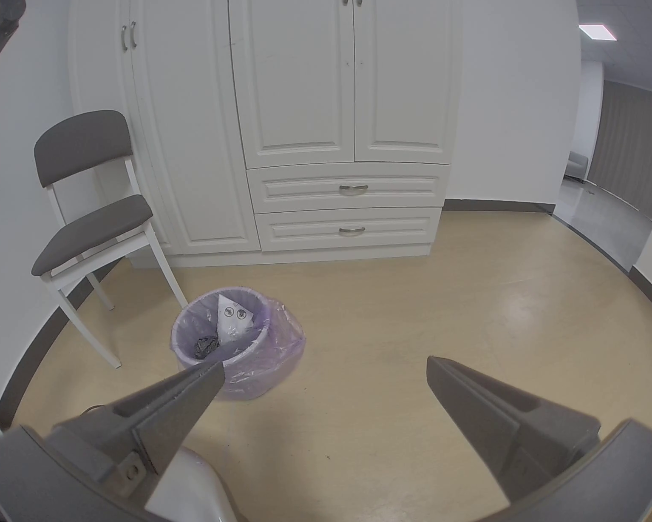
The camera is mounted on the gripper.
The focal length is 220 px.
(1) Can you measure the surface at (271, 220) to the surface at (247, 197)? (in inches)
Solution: 5.3 inches.
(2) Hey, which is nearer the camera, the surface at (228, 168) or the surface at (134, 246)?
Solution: The surface at (134, 246).
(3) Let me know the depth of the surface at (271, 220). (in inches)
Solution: 34.5 inches.
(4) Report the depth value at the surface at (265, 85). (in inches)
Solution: 22.9 inches.
